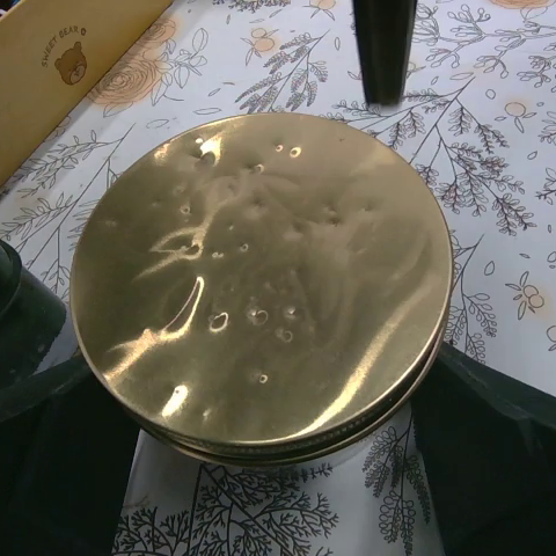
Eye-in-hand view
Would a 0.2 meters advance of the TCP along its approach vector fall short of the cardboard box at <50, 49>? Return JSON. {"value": false}
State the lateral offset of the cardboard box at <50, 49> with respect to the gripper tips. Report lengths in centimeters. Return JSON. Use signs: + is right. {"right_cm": -10.4}
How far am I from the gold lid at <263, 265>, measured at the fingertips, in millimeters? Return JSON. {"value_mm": 60}
